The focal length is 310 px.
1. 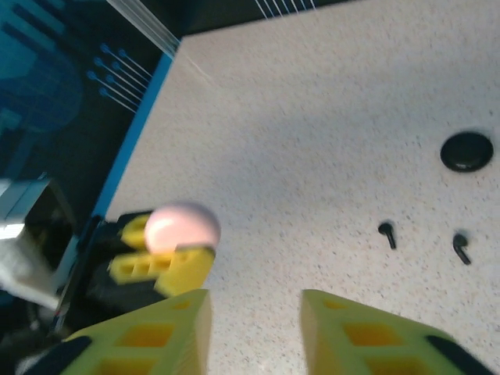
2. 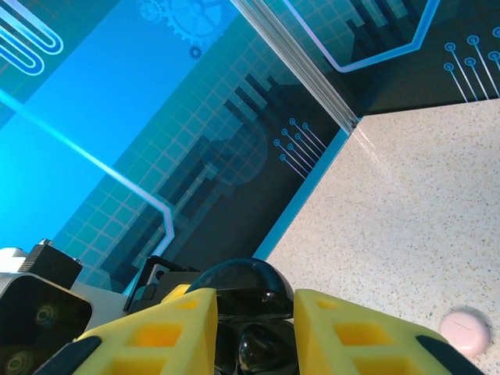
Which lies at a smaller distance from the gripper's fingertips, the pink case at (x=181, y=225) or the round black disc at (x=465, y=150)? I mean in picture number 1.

pink case

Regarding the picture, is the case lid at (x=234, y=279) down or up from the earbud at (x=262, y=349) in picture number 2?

up

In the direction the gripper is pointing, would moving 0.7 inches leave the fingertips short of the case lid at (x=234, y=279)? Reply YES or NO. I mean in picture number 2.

NO

